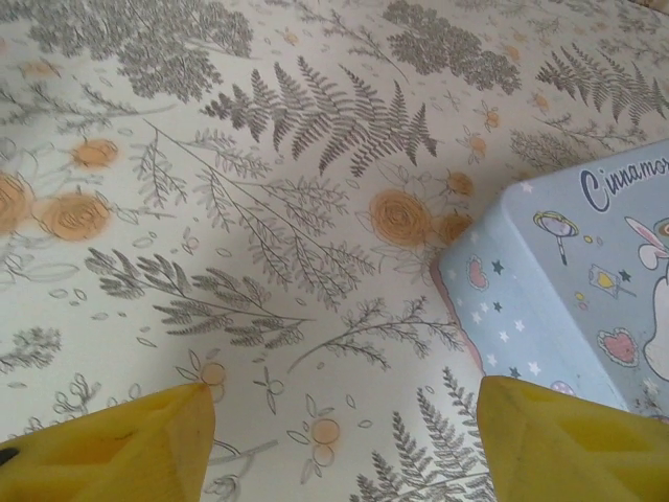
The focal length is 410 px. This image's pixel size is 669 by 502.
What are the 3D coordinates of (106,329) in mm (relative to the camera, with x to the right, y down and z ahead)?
(-105, 35, 183)

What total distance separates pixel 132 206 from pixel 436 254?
0.172 meters

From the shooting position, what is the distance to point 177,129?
238 millimetres

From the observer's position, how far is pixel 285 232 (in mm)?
227

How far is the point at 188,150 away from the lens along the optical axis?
0.769 feet

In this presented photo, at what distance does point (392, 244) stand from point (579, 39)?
343 mm

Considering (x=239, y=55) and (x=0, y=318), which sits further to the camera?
(x=239, y=55)

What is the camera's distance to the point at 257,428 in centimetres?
18.1

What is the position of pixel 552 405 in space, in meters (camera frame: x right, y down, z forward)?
(0.040, 0.028, 0.075)

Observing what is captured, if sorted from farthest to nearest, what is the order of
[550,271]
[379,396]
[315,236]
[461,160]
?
1. [461,160]
2. [315,236]
3. [379,396]
4. [550,271]

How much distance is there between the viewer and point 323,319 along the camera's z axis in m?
0.211

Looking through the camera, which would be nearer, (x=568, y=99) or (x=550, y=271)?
(x=550, y=271)

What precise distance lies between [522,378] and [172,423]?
0.564ft

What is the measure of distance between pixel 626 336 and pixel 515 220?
63 millimetres

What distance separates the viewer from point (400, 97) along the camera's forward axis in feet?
0.984

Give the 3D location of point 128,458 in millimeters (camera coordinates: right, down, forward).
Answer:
(-32, 32, 62)

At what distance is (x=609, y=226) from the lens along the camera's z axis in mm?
187

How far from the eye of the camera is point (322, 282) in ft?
0.722

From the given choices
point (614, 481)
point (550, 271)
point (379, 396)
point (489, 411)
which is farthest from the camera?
point (379, 396)

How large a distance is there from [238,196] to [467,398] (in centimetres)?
16.6

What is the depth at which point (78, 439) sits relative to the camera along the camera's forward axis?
0.222ft

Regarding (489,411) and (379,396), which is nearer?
(489,411)

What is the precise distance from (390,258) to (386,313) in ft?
0.110
